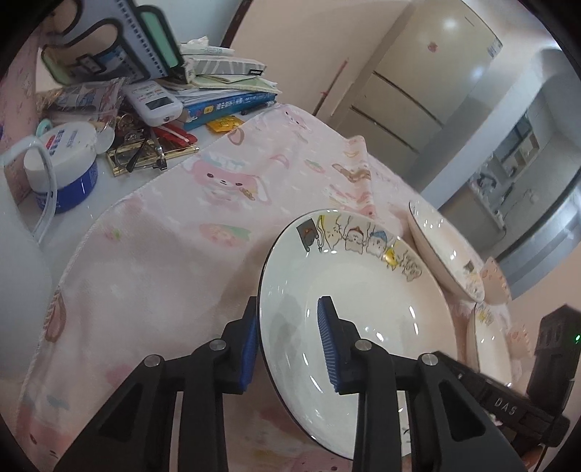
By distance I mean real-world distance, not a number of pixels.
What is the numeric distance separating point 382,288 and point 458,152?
152.0 centimetres

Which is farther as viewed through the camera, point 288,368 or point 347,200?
point 347,200

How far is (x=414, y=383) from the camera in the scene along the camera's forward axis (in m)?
0.062

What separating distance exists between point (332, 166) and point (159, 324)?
30.8 centimetres

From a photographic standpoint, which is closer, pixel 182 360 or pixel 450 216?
pixel 182 360

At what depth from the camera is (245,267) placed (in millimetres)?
155

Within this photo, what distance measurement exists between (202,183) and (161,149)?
2.30 inches

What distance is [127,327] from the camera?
0.094 meters

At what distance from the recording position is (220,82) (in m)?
0.252

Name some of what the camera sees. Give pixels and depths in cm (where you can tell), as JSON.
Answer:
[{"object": "remote", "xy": [152, 97], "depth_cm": 15.9}, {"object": "pink bowl", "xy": [495, 286]}, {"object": "blue-and-white jar", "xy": [61, 167]}, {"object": "pink tablecloth", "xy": [174, 261], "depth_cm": 13.1}]

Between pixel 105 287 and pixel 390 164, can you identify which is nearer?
pixel 105 287

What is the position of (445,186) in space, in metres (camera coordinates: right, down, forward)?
(1.127, -0.423, 1.291)

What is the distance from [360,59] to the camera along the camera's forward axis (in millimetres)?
957

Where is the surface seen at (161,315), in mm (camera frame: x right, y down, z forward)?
(-74, 40, 109)

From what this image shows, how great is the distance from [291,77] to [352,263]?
61.83 inches

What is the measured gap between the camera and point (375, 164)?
1.457ft

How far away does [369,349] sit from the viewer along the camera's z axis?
7.5 cm

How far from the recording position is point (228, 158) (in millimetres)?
219
